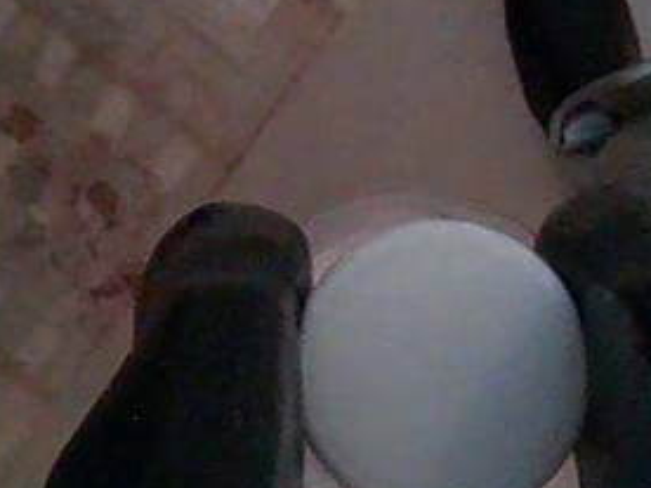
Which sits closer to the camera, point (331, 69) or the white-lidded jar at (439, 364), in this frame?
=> The white-lidded jar at (439, 364)
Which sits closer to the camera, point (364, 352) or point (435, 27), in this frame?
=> Point (364, 352)
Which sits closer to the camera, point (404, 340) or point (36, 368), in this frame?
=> Point (404, 340)
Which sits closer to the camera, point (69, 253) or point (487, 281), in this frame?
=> Point (487, 281)
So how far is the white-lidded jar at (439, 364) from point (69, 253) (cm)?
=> Roughly 61.2 centimeters
